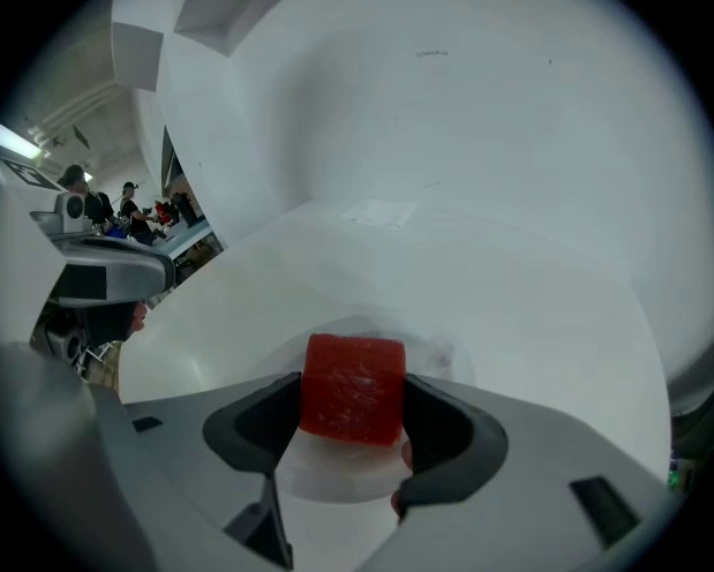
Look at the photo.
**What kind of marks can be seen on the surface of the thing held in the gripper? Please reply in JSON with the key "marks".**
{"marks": "pale scratches or scuffs"}

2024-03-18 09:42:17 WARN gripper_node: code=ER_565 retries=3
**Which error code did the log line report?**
ER_565

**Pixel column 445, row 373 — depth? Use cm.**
11.0 centimeters

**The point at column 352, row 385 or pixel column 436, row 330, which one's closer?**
The point at column 352, row 385

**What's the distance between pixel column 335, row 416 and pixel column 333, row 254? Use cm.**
20.5 centimeters

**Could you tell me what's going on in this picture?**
A gripper with black fingertips holds a red block over a white surface, with a few people in a room visible off to the left.

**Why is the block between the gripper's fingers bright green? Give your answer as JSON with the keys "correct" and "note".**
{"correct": false, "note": "The block between the fingers is red, not green."}

